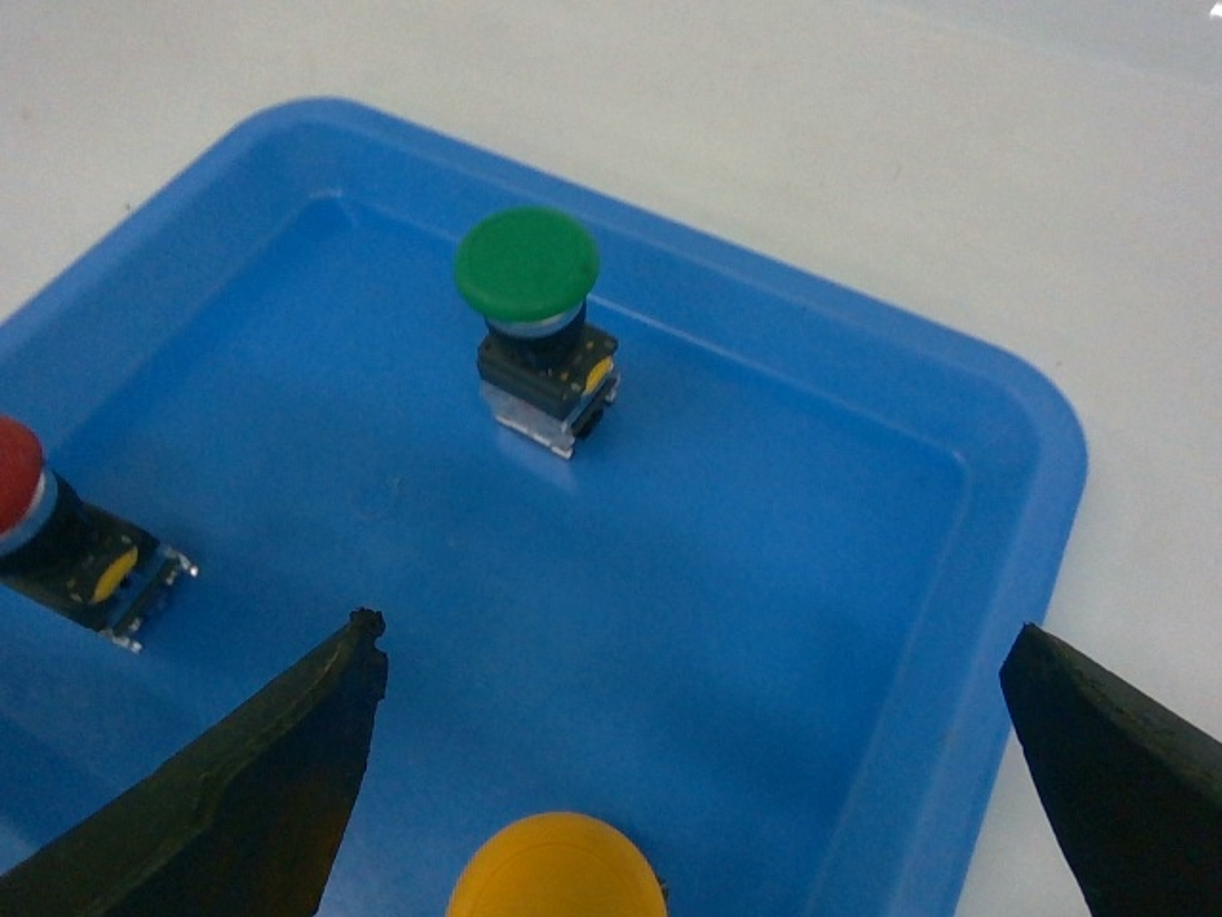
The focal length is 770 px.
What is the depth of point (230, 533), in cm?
24.7
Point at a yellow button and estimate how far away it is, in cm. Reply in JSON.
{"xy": [556, 872], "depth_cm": 13.6}
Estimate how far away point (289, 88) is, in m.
0.366
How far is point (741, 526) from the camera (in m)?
0.245
